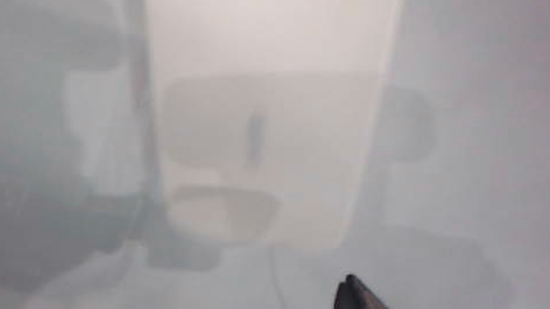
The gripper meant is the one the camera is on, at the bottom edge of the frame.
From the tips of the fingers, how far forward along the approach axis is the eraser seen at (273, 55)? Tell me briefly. Looks like 3 in.
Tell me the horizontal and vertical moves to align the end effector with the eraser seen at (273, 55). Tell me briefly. You'd go 1 in right and 1 in up.
